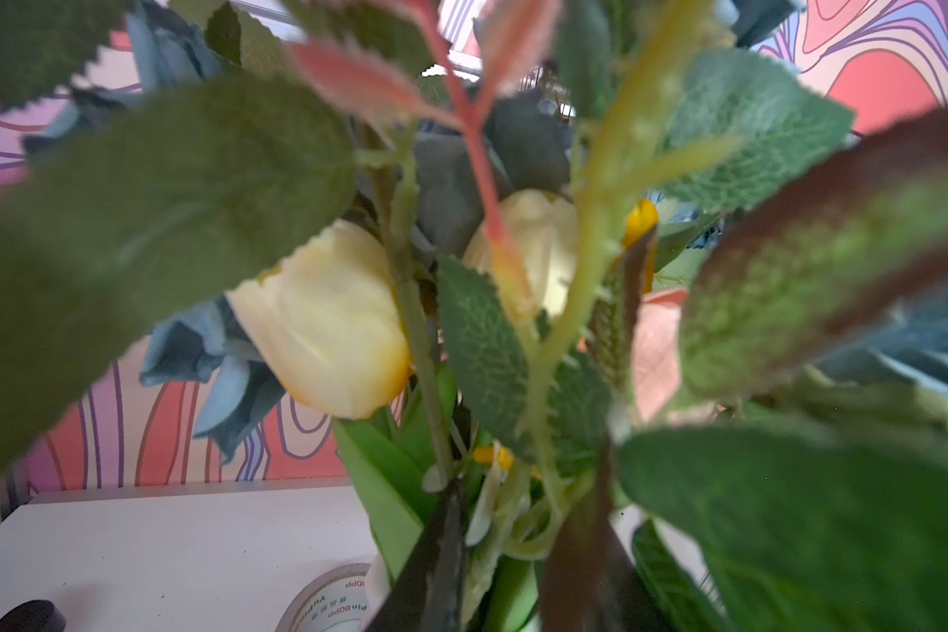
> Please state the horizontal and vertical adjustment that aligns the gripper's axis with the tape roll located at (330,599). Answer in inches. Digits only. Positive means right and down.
-5.8, 10.3
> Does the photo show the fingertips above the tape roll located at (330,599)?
yes
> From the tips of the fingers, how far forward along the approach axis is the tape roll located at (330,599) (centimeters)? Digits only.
10.5
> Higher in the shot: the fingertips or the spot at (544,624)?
the fingertips
